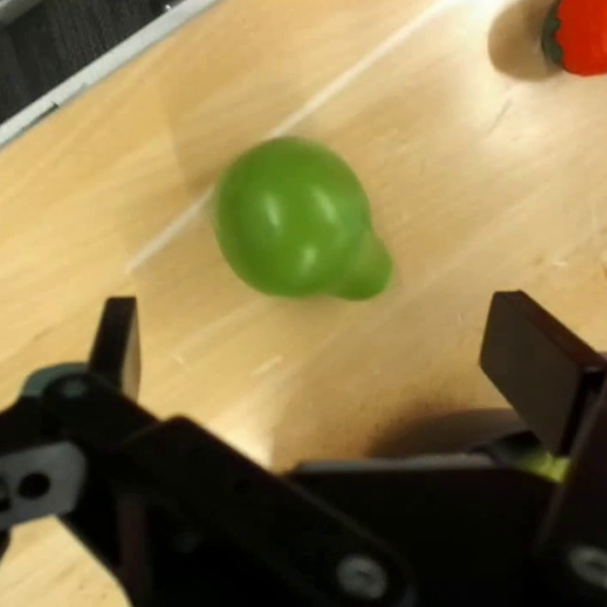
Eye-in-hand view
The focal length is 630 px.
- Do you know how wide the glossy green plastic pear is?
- approx. 6.1 centimetres
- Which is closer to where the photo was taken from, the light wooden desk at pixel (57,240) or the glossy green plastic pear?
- the glossy green plastic pear
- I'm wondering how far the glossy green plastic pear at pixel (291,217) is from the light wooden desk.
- approx. 11.7 centimetres
